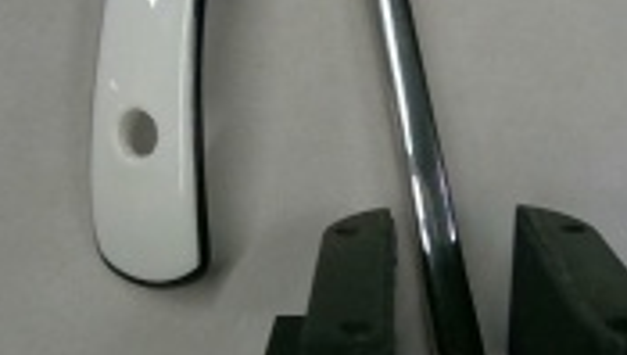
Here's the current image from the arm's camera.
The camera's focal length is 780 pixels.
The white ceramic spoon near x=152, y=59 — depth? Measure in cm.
Roughly 11.2 centimeters from the viewpoint.

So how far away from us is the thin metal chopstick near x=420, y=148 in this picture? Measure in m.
Looks like 0.113 meters.

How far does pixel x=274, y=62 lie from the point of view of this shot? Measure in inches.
Depth: 4.6 inches.

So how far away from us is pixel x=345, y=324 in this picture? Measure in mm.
72 millimeters from the camera.

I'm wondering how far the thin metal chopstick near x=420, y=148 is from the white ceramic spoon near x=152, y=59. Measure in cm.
I get 4.0 centimeters.

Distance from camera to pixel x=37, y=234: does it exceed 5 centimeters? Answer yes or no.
Yes

